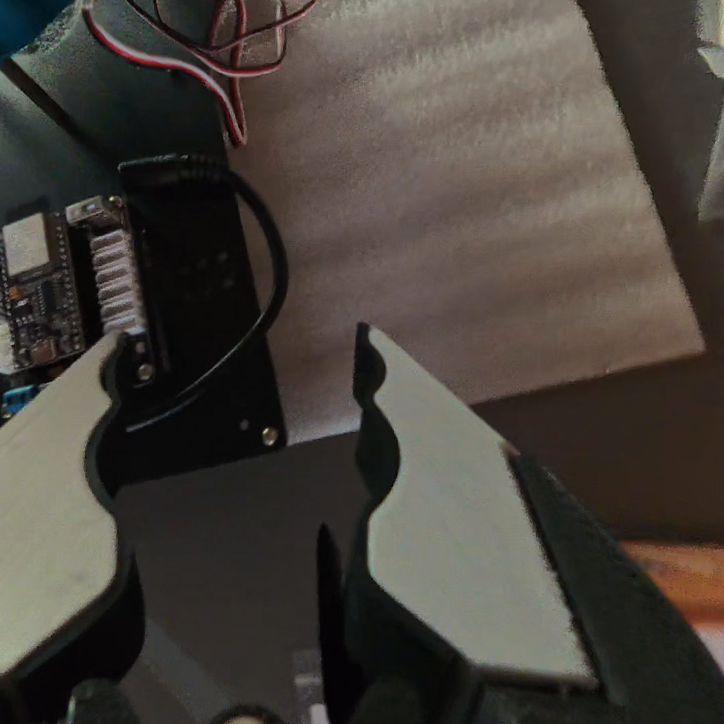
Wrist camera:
Query: I'm wondering how far the circuit board located at [44, 291] is from the white foam sheet located at [416, 80].
Result: 15.8 centimeters
Query: I'm wondering how far pixel [14, 206] is from the black base plate located at [212, 298].
Result: 9.7 centimeters
Query: I'm wondering how far pixel [343, 212] is from pixel [189, 598].
Result: 15.4 centimeters
Query: I'm wondering how far pixel [199, 396] is from pixel [697, 433].
Result: 16.3 centimeters
Query: I'm wondering how far pixel [453, 528] is from pixel [152, 517].
Result: 15.4 centimeters
Query: Say whether pixel [199, 396] is located less than 30 centimeters from the camera that shot this. Yes or no?
Result: yes
